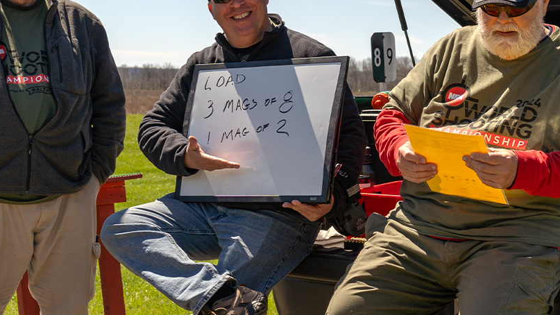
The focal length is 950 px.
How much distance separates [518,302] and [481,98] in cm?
80

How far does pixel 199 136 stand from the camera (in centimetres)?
411

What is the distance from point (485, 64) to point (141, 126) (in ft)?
5.15

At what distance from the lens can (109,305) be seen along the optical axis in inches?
212

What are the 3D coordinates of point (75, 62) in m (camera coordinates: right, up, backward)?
(-0.87, 0.41, -4.21)

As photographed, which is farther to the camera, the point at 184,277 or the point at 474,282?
the point at 184,277

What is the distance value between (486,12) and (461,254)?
2.80 feet

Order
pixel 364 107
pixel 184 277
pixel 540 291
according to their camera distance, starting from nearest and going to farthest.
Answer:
pixel 540 291, pixel 184 277, pixel 364 107

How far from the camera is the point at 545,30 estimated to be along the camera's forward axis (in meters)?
3.39

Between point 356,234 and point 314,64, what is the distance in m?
0.76

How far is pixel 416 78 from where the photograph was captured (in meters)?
3.62

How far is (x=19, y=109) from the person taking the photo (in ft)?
13.5

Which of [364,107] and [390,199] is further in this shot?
[364,107]

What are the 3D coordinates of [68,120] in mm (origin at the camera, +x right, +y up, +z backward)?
(-894, 156, -4192)

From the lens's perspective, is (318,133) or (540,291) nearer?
(540,291)

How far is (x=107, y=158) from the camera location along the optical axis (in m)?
4.41

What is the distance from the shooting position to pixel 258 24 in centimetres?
408

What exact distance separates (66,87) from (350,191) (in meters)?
1.29

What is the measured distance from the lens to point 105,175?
176 inches

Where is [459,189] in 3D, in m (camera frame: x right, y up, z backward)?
(0.61, -0.11, -3.19)

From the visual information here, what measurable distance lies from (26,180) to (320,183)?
126 centimetres

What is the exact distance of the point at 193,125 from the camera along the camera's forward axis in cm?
414

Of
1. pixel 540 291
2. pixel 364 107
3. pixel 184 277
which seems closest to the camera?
pixel 540 291
